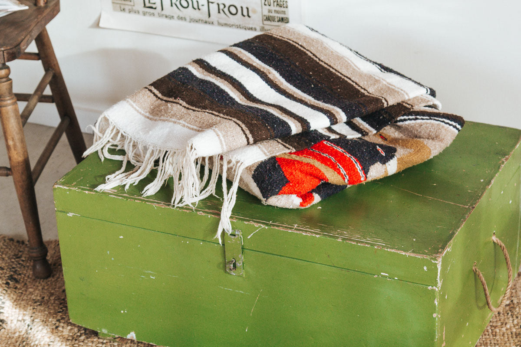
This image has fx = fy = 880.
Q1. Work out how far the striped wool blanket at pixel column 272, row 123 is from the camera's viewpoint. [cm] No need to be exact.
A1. 134 cm

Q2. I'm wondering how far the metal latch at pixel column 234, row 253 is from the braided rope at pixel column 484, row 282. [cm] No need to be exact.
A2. 40 cm

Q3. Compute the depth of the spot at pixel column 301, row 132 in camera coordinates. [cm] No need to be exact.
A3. 137 cm

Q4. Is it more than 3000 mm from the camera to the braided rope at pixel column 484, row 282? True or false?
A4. false

